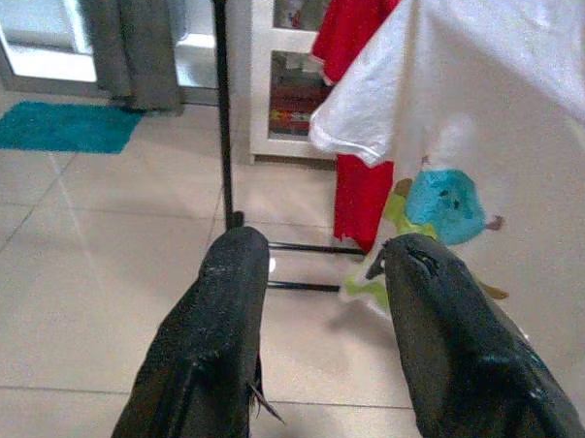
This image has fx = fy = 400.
Depth to the point at 432,256, please.
1: 7.8cm 2: 4.9cm
-> 1: 7.8cm
The point at 359,239 vs the point at 445,119: is the first one farther from the camera?
1: No 2: Yes
-> 2: Yes
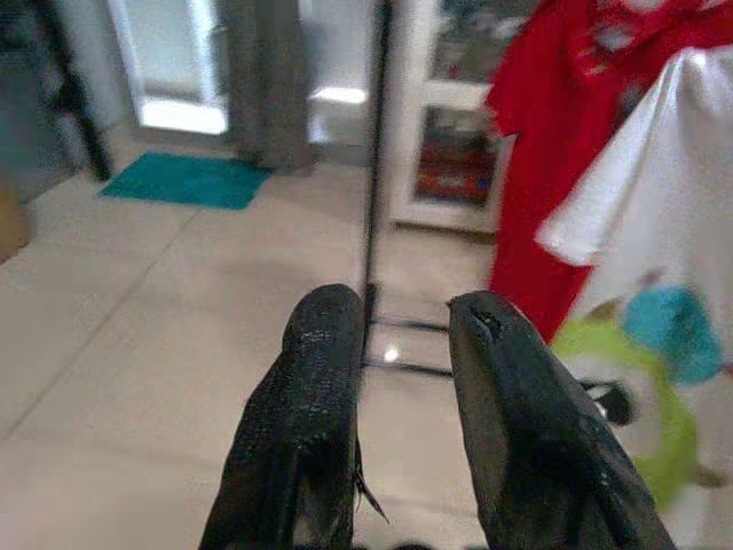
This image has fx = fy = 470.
Depth to the point at 621,406, please.
1: 145.8cm 2: 48.0cm 3: 100.6cm 4: 69.5cm
-> 2: 48.0cm
The point at 521,32 vs the point at 290,330: is the first one farther from the camera?
1: No 2: Yes
-> 2: Yes
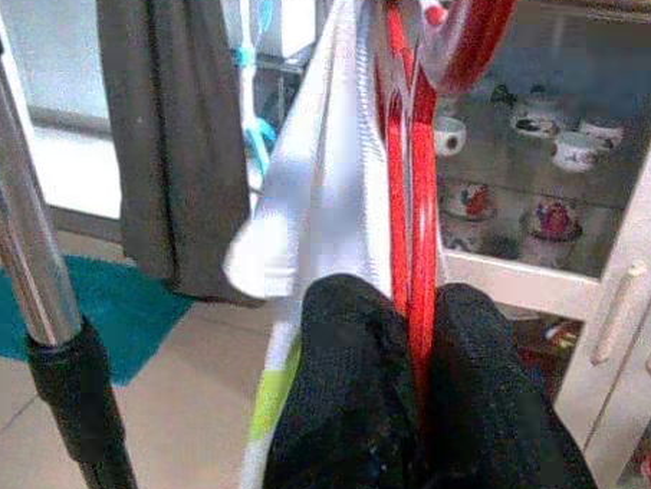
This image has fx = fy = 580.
Depth to the point at 342,337, please.
1: 7.3cm 2: 4.2cm 3: 12.6cm
-> 1: 7.3cm
The point at 509,227 vs the point at 140,0: is the first one farther from the camera?
1: No 2: Yes
-> 1: No
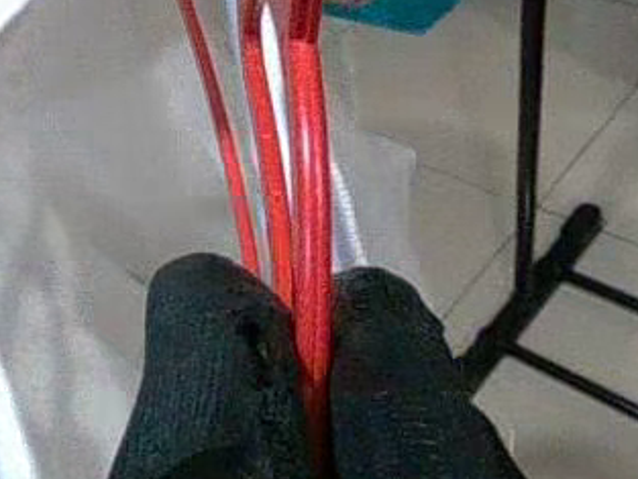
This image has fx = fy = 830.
Depth to the point at 518,213, please.
1: 23.5cm 2: 47.3cm 3: 192.6cm 4: 95.5cm
-> 4: 95.5cm
The point at 543,265 vs the point at 257,292: is the first one farther from the camera?
1: Yes 2: No
-> 1: Yes
